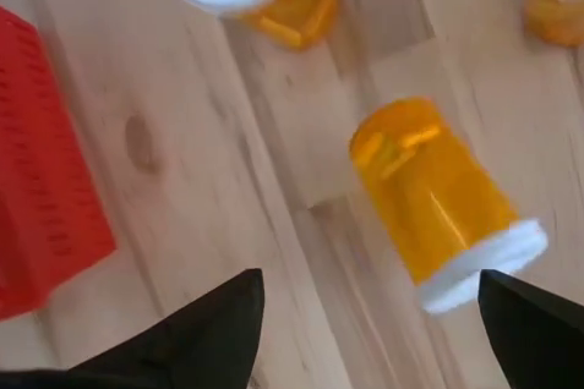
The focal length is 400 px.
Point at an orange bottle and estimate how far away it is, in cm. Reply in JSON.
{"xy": [459, 233], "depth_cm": 12.3}
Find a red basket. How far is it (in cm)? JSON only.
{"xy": [27, 234], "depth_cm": 16.0}
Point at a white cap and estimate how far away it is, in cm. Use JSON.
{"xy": [506, 252], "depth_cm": 12.0}
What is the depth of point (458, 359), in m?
0.18
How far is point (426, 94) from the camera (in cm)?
16.9
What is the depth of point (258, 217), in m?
0.20
